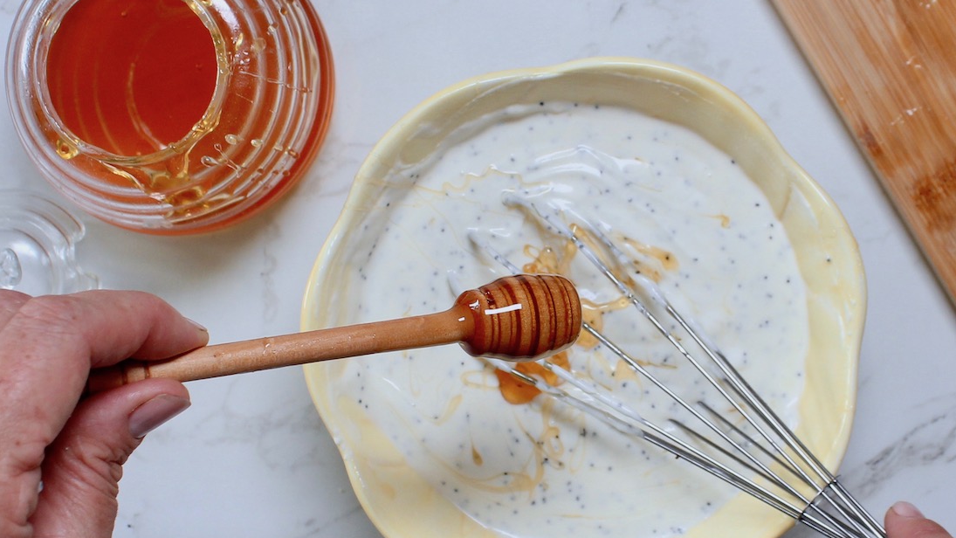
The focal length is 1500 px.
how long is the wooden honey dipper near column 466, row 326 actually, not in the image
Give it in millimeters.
About 139 millimetres.

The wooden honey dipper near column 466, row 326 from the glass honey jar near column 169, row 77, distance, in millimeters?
About 139 millimetres.

